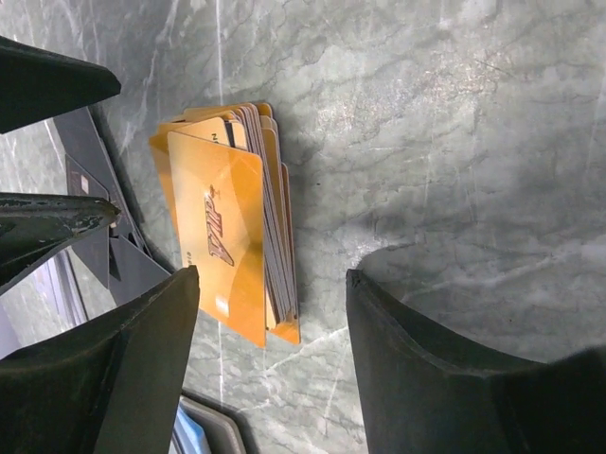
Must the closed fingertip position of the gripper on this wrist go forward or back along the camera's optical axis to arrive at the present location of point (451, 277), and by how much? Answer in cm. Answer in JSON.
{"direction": "back", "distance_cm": 2.1}

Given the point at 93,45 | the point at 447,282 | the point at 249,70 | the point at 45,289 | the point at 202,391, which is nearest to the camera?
the point at 447,282

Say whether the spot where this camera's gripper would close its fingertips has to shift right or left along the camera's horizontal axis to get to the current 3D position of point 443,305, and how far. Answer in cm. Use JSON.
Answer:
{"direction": "right", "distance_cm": 5.7}

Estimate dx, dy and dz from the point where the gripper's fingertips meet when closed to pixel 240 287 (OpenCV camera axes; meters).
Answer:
(-0.014, 0.007, 0.020)

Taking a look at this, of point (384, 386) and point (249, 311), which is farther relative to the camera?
point (249, 311)

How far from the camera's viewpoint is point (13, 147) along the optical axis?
14.05 inches

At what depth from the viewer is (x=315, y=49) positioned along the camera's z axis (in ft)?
0.428

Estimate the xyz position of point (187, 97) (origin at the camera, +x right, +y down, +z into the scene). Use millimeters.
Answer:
(-51, -57, 179)

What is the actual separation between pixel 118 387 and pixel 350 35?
0.110m

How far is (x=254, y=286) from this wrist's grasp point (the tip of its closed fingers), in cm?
1.7

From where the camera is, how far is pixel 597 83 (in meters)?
0.090

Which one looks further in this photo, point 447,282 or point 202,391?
point 202,391

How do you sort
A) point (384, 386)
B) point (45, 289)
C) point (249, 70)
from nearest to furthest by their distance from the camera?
1. point (384, 386)
2. point (249, 70)
3. point (45, 289)

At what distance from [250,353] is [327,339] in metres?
0.062

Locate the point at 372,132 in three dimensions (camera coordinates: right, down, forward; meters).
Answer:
(0.021, -0.029, 0.128)

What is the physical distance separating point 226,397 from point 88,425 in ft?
0.663

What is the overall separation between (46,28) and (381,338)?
270mm

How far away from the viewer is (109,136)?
0.775ft

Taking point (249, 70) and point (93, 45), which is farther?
point (93, 45)

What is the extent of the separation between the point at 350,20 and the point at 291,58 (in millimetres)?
25

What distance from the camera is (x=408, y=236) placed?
0.133 metres

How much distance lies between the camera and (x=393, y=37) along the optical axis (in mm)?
114

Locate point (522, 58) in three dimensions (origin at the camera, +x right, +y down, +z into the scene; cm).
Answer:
(5.1, -3.9, 9.7)

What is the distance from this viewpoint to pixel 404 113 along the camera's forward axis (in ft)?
0.393

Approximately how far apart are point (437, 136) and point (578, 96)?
3.3 cm

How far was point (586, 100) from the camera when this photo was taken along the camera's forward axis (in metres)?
0.093

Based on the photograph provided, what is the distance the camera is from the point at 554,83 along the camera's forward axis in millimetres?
95
